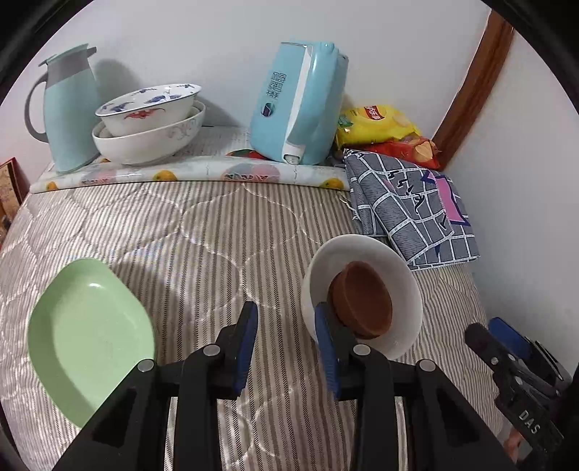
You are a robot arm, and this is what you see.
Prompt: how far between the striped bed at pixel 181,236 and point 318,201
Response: 193 mm

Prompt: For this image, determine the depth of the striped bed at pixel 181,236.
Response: 234 mm

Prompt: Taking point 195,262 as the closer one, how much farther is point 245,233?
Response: 35 mm

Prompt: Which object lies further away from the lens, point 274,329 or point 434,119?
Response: Point 434,119

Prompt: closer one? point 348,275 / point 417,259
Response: Point 348,275

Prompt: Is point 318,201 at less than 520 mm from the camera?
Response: Yes

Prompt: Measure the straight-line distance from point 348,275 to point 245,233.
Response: 131 mm

